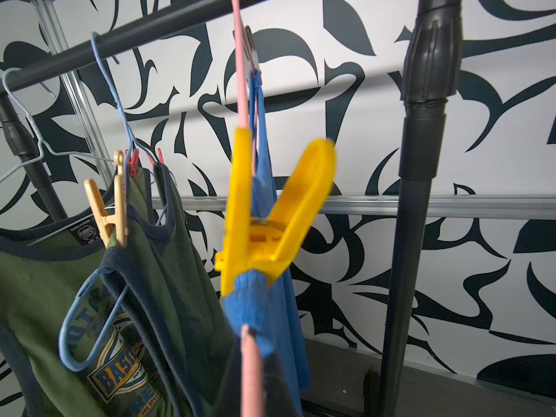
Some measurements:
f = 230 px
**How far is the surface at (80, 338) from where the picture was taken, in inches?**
About 13.8 in.

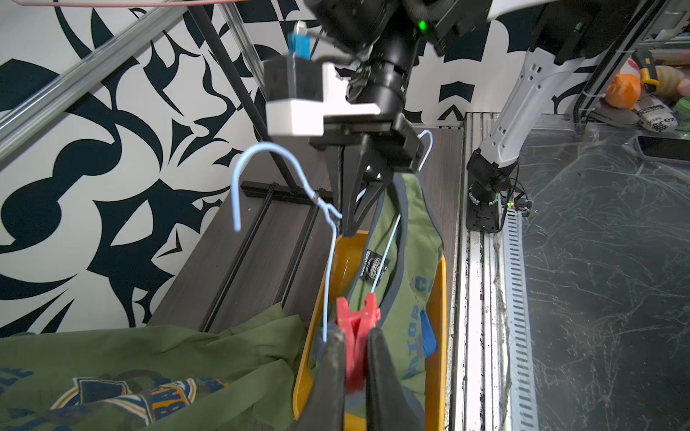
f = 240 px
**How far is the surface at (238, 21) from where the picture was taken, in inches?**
About 28.8 in.

